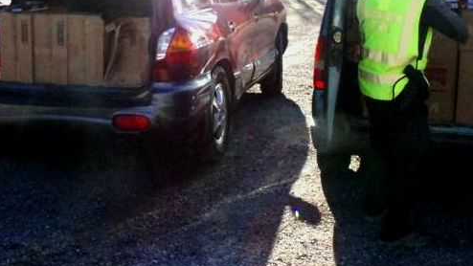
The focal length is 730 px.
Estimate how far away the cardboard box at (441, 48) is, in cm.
492.2
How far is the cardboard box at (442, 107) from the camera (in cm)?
496.1
